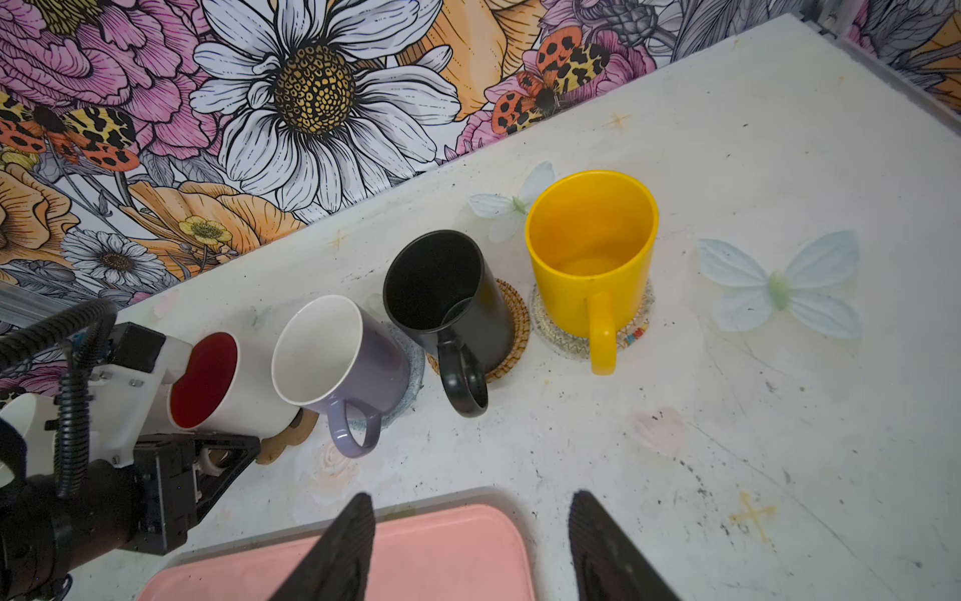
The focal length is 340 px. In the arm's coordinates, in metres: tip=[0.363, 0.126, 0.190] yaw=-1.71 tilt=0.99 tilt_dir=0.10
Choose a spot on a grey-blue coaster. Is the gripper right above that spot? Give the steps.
Grey-blue coaster: at (415, 363)
Going straight down, the gripper lands at: (553, 508)
Offset right in the picture ≈ -0.121 m
Offset up in the picture ≈ 0.120 m
Picture right, in the arm's axes = (cos(yaw), sin(yaw)) = (cos(-1.71), sin(-1.71)) = (-0.139, -0.990)
Picture up, in the arm's axes = (-sin(yaw), cos(yaw)) = (0.990, -0.139)
Move = offset right × picture right + offset up × picture up = -0.121 × (-0.139, -0.990) + 0.120 × (0.990, -0.139) = (0.136, 0.103) m
Target = tip + move = (0.363, 0.126) + (0.136, 0.103) = (0.499, 0.229) m
Distance to move = √(0.136² + 0.103²) = 0.171 m
Lined up (within 0.02 m)? 0.171 ≥ 0.02, so no
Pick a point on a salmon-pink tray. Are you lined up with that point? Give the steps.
Salmon-pink tray: at (416, 562)
Going straight down, the gripper lands at: (553, 508)
Offset right in the picture ≈ -0.108 m
Offset up in the picture ≈ -0.033 m
Picture right, in the arm's axes = (cos(yaw), sin(yaw)) = (cos(-1.71), sin(-1.71)) = (-0.139, -0.990)
Picture up, in the arm's axes = (-sin(yaw), cos(yaw)) = (0.990, -0.139)
Move = offset right × picture right + offset up × picture up = -0.108 × (-0.139, -0.990) + (-0.033) × (0.990, -0.139) = (-0.018, 0.112) m
Target = tip + move = (0.363, 0.126) + (-0.018, 0.112) = (0.345, 0.238) m
Distance to move = √((-0.018)² + 0.112²) = 0.113 m
Lined up (within 0.02 m)? 0.113 ≥ 0.02, so no
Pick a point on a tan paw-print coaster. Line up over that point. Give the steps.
Tan paw-print coaster: at (289, 439)
Going straight down, the gripper lands at: (553, 508)
Offset right in the picture ≈ -0.262 m
Offset up in the picture ≈ 0.062 m
Picture right, in the arm's axes = (cos(yaw), sin(yaw)) = (cos(-1.71), sin(-1.71)) = (-0.139, -0.990)
Picture up, in the arm's axes = (-sin(yaw), cos(yaw)) = (0.990, -0.139)
Move = offset right × picture right + offset up × picture up = -0.262 × (-0.139, -0.990) + 0.062 × (0.990, -0.139) = (0.098, 0.251) m
Target = tip + move = (0.363, 0.126) + (0.098, 0.251) = (0.461, 0.377) m
Distance to move = √(0.098² + 0.251²) = 0.269 m
Lined up to begin with (within 0.02 m)? 0.269 ≥ 0.02, so no
